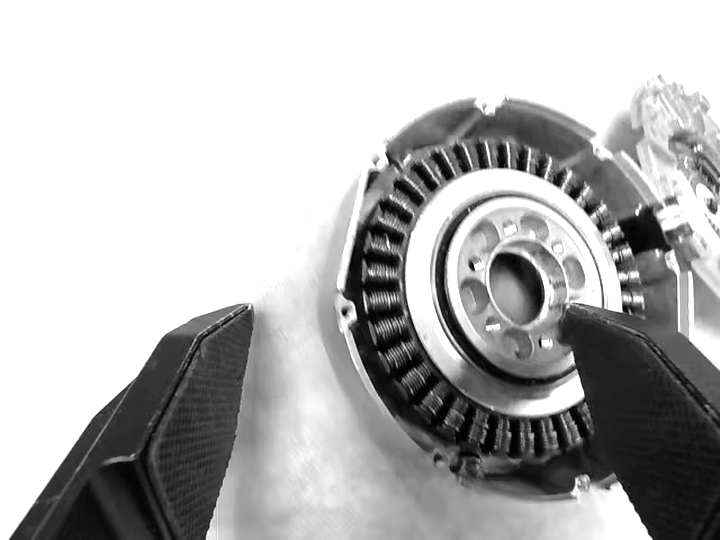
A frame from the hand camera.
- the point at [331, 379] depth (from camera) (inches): 4
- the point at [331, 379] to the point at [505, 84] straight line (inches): 4
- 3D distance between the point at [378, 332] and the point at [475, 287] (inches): 1
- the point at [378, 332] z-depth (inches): 4
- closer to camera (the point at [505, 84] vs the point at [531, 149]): point at [531, 149]
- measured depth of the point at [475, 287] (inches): 4
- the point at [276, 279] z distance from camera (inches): 4
